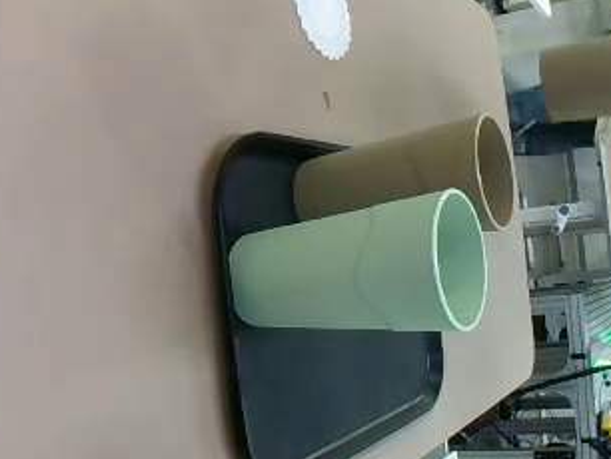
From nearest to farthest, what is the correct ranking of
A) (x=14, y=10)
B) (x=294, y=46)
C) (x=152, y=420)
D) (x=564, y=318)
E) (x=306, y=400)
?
(x=14, y=10) < (x=152, y=420) < (x=306, y=400) < (x=294, y=46) < (x=564, y=318)

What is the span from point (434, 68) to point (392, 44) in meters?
0.116

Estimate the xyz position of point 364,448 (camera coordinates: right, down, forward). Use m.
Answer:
(0.048, 0.186, 0.596)

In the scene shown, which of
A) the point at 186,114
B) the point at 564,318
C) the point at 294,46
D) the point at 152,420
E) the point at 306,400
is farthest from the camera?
the point at 564,318

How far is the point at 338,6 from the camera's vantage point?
0.669 m

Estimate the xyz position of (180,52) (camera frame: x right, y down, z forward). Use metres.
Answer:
(-0.086, -0.119, 0.477)

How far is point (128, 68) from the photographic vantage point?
17.10 inches

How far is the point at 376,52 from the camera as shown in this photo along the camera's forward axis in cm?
72.9

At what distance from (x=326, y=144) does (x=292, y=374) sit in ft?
0.620

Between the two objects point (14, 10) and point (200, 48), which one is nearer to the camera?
point (14, 10)

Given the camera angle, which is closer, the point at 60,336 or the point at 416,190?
the point at 60,336

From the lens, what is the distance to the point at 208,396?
0.462 m

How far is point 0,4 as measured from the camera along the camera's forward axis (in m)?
0.354

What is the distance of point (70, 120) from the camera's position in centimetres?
39.3

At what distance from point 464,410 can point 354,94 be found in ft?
1.293

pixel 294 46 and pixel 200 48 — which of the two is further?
pixel 294 46

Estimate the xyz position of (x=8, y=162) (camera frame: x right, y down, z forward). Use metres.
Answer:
(-0.154, -0.035, 0.355)

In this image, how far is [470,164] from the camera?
1.557 feet

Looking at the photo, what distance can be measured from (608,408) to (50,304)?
8.008ft

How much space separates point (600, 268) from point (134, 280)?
2.685 m

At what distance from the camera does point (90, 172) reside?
40.1cm

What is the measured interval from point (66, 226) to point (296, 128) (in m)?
0.252

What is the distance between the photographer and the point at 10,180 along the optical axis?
0.355m
